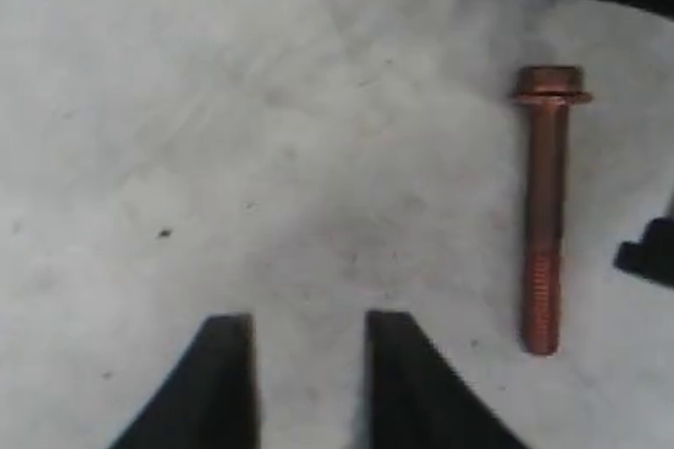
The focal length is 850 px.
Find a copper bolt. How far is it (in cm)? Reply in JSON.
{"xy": [544, 212], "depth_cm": 23.6}
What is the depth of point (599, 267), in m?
0.243
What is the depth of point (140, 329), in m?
0.210
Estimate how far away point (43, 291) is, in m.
0.205
